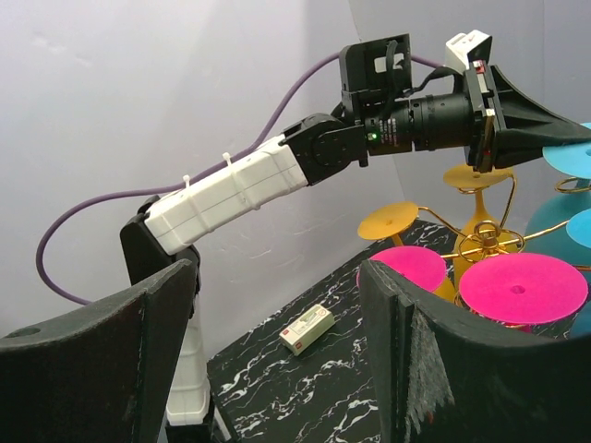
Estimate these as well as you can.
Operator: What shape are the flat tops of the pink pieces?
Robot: Round, like discs
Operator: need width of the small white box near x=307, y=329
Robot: 60 mm
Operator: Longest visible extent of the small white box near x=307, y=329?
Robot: 118 mm
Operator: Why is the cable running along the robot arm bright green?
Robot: The cable along the robot arm is purple, not bright green.
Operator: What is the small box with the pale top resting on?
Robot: It is resting on a dark surface with a white marbled pattern.
